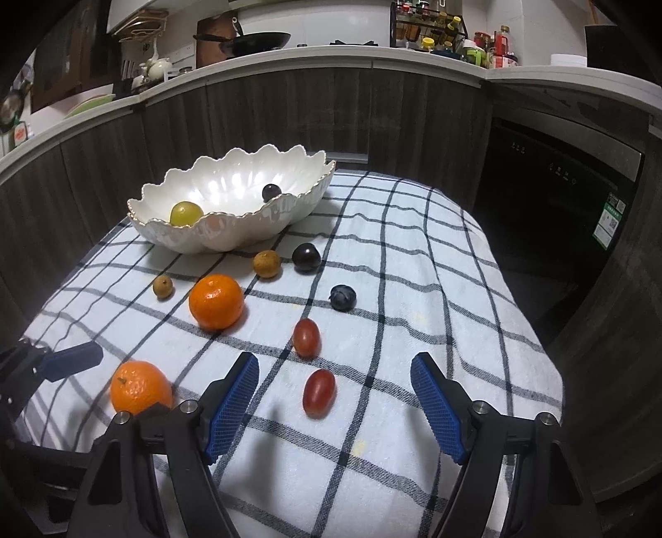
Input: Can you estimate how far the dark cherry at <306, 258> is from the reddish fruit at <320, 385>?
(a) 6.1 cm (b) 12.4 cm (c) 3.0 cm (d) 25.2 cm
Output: b
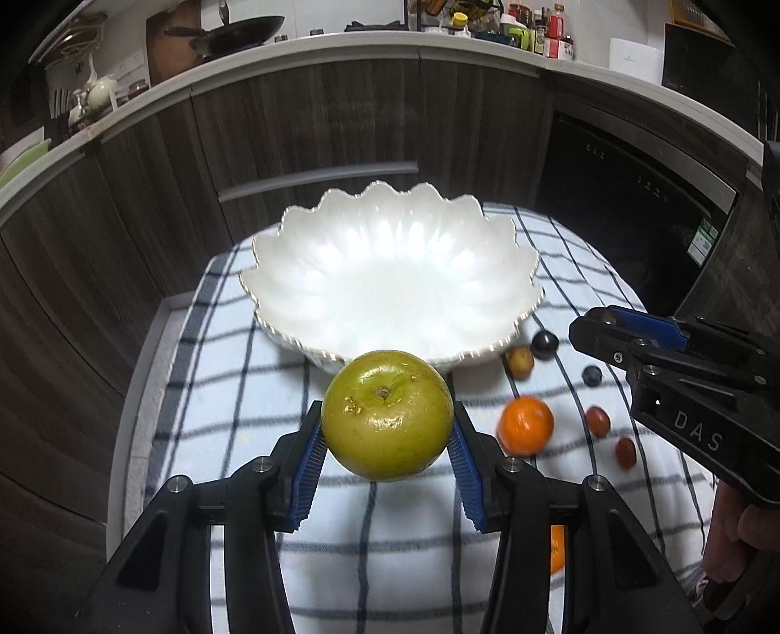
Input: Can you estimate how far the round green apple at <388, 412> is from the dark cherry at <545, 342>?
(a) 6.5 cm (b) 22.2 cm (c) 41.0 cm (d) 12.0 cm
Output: b
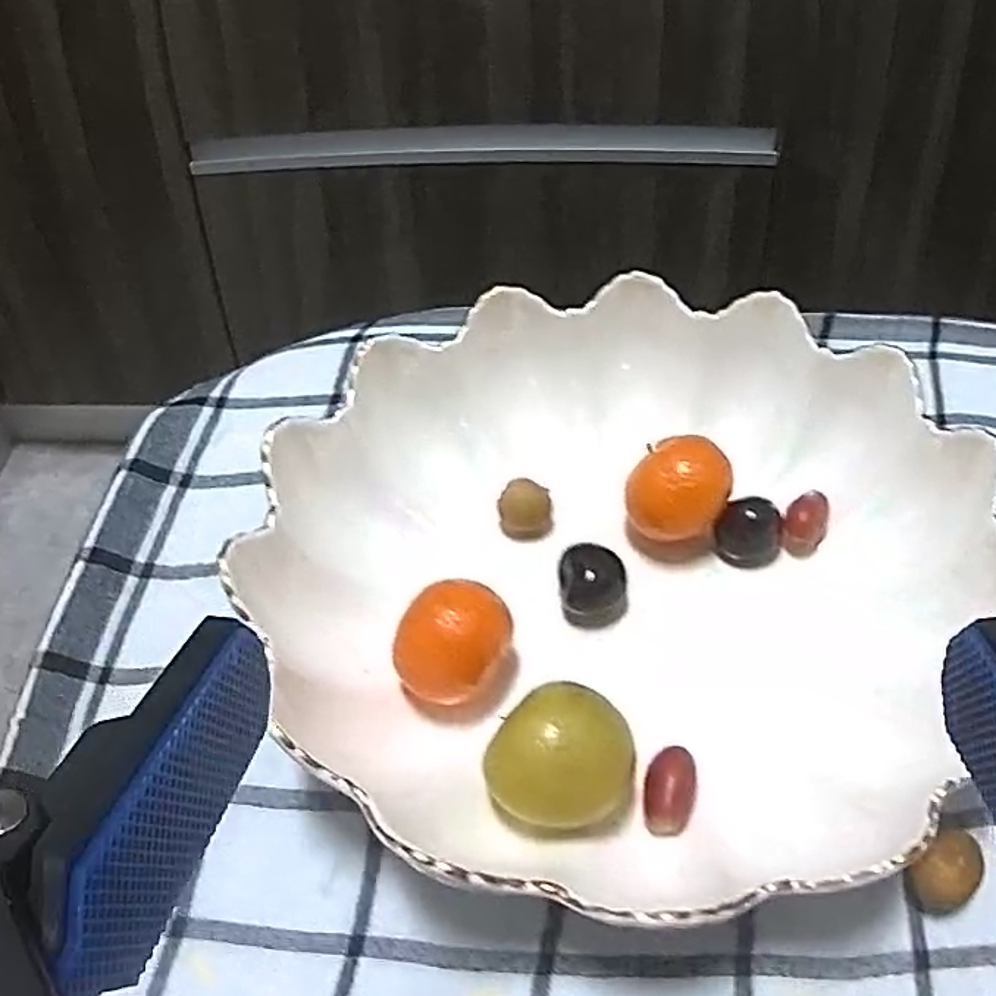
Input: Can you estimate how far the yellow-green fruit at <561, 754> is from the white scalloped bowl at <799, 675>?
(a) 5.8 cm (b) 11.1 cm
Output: b
